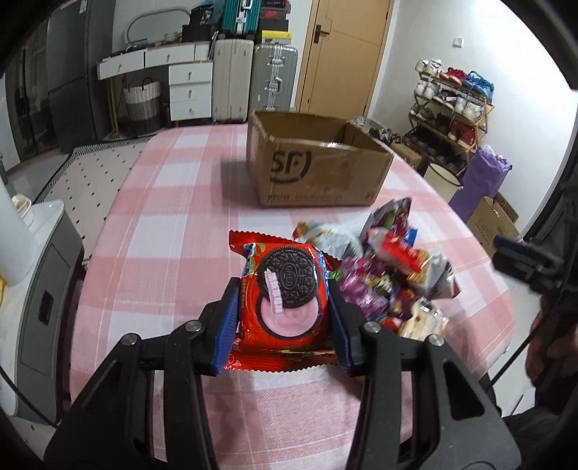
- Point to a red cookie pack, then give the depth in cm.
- x=285, y=289, 10.1 cm
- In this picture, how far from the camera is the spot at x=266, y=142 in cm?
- 26.4 cm
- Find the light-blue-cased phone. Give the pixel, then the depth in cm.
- Not in frame
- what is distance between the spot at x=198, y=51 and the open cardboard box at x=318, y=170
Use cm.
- 184.9 cm
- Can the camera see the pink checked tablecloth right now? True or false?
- True
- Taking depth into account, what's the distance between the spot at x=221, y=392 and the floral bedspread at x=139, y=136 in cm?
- Floral bedspread not found
